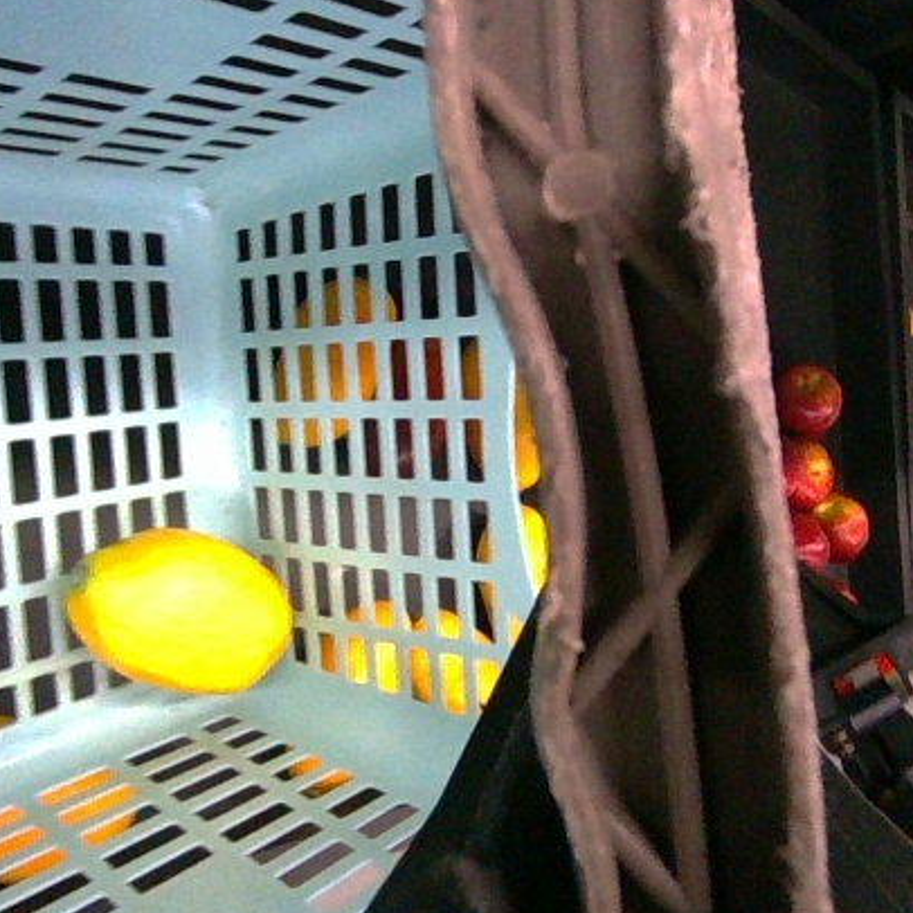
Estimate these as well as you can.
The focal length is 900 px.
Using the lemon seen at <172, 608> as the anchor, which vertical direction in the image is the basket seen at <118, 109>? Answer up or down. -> Up.
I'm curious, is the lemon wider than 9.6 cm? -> Nope.
